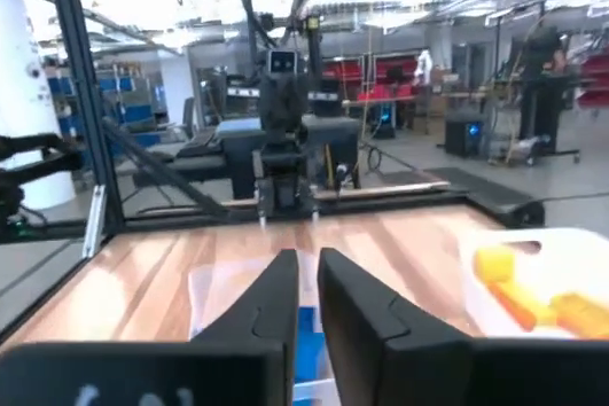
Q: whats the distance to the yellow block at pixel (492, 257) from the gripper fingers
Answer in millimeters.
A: 376
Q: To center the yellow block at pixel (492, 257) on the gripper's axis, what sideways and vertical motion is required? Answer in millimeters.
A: 230 right, 144 down
